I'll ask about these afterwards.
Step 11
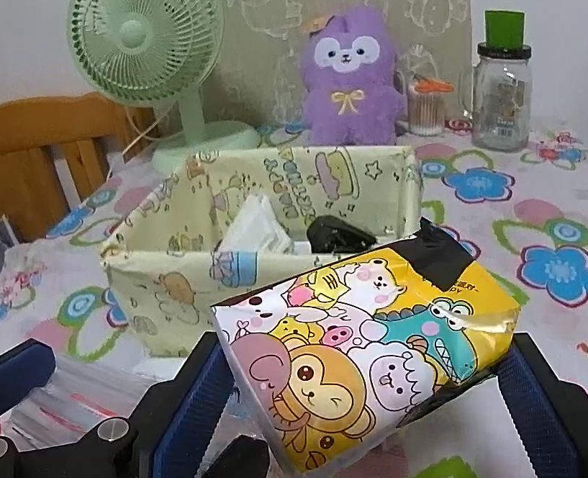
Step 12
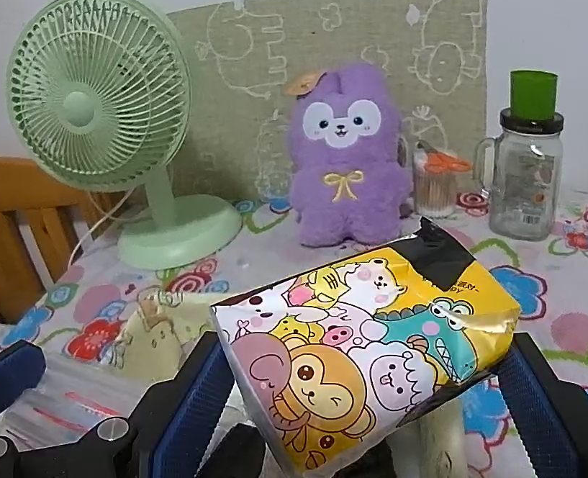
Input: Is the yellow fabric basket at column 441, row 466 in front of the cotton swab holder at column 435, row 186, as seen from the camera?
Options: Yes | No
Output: Yes
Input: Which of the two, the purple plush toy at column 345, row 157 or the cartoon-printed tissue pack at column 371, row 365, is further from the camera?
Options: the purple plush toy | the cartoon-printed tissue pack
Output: the purple plush toy
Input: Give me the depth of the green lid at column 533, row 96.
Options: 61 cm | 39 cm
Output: 39 cm
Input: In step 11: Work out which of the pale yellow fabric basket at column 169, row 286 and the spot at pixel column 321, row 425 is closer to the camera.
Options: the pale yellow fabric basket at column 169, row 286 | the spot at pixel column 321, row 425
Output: the spot at pixel column 321, row 425
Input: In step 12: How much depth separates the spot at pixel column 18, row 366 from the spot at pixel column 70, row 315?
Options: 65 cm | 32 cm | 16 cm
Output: 32 cm
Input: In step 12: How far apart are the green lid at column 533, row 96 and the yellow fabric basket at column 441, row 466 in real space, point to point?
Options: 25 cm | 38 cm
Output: 38 cm
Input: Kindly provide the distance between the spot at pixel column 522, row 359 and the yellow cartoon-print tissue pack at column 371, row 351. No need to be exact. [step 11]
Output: 4 cm
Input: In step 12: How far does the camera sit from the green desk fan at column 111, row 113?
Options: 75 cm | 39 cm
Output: 39 cm
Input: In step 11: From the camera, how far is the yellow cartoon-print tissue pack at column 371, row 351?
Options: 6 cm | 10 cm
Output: 10 cm
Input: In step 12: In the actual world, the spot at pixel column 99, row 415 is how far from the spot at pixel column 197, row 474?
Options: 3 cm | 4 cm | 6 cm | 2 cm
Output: 6 cm
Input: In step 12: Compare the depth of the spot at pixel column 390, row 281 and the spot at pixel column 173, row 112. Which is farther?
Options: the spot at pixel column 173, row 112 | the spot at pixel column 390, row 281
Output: the spot at pixel column 173, row 112
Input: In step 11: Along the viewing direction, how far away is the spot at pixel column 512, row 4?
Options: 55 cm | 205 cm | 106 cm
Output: 55 cm
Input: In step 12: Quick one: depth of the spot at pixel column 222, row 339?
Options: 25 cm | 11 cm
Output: 11 cm
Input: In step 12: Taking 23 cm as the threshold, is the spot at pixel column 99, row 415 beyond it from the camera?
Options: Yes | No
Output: No
